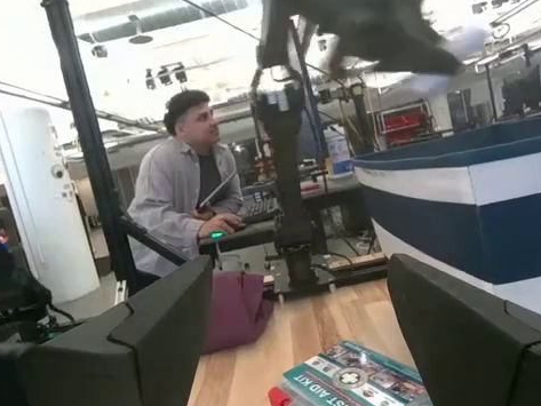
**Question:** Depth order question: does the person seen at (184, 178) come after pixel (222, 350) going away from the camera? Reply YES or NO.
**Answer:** YES

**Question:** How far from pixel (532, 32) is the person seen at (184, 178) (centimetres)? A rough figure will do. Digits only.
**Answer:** 500

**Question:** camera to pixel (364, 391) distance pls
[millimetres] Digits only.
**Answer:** 357

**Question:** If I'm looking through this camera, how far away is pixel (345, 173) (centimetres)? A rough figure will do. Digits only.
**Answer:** 167

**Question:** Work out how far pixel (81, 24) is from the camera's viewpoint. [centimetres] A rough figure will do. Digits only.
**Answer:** 367

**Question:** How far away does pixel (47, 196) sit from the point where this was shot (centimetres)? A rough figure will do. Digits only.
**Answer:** 365

